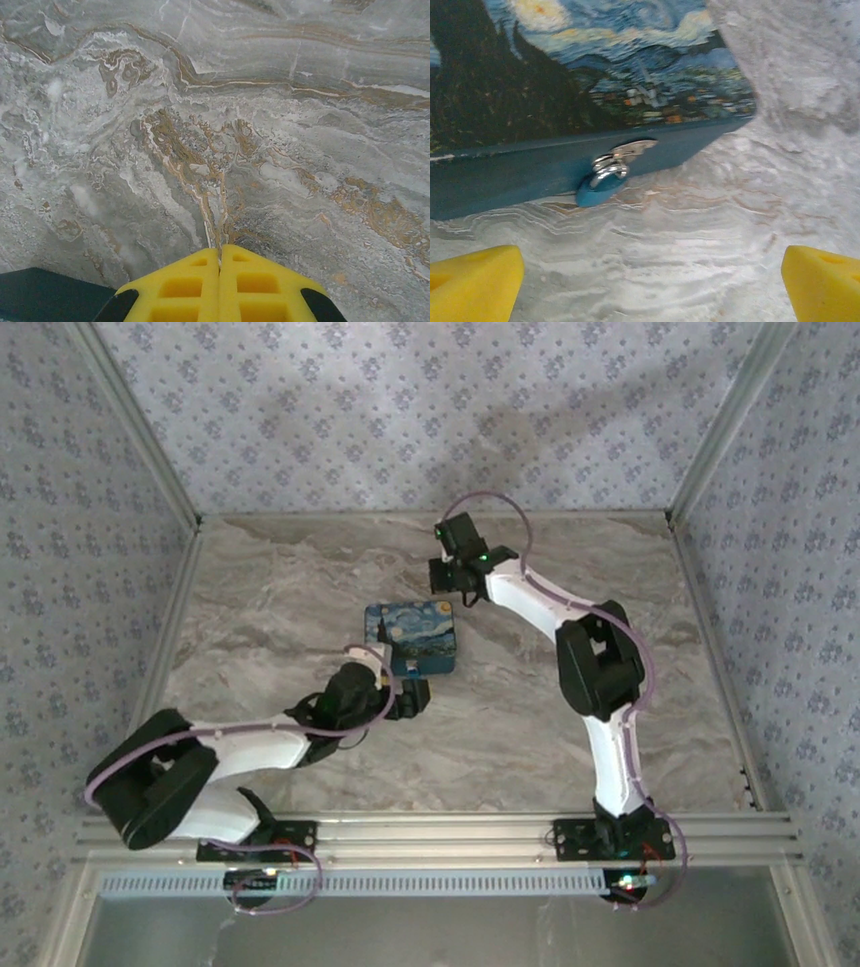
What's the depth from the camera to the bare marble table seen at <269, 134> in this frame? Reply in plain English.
Estimated at 202 mm.
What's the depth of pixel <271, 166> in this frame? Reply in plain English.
Estimated at 196 mm.
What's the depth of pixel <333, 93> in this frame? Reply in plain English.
Estimated at 203 mm.
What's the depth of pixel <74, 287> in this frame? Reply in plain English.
Estimated at 175 mm.
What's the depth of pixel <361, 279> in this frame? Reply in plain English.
Estimated at 171 mm.
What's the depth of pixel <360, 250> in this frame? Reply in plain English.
Estimated at 175 mm.
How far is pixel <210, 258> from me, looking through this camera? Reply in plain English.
82 mm from the camera.
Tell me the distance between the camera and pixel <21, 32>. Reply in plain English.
Roughly 261 mm from the viewpoint.
